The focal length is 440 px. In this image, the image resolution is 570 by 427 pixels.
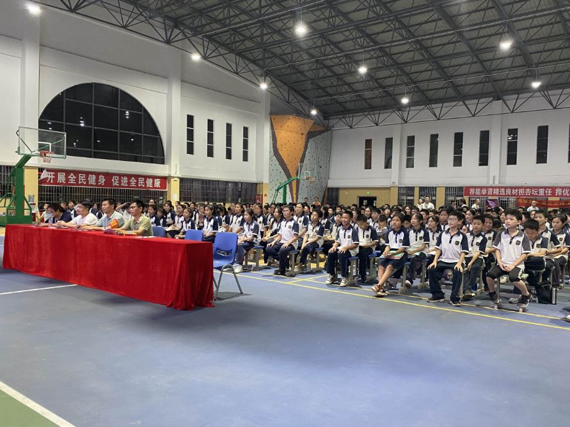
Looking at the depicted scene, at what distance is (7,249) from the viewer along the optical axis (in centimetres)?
832

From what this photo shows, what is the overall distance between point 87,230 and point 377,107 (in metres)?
21.2

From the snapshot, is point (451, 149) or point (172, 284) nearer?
point (172, 284)

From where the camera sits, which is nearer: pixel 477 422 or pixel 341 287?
pixel 477 422

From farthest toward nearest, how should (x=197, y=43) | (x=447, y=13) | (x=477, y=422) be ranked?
(x=197, y=43), (x=447, y=13), (x=477, y=422)

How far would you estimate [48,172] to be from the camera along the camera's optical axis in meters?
16.6

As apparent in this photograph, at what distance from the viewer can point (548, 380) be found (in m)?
3.42

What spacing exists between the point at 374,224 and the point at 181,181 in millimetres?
12439

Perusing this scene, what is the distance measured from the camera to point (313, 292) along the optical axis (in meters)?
6.93

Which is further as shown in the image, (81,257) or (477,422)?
(81,257)

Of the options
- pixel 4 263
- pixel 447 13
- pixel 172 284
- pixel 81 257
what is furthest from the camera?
pixel 447 13

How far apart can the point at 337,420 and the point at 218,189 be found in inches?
790

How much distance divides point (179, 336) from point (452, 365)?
8.43 ft

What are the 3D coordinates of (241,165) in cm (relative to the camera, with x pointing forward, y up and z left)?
(2340, 256, 228)

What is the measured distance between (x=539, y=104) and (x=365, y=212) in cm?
1456

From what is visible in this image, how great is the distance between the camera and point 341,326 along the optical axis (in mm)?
4918

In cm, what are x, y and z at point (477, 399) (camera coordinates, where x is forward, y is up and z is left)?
(307, -131, -136)

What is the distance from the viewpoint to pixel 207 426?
8.57ft

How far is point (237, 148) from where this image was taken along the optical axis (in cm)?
2322

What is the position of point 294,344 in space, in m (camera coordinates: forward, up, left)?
(4.23, -1.26, -0.09)

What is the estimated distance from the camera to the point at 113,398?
2.96m

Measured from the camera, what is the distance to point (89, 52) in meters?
17.5

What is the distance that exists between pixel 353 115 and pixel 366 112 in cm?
97
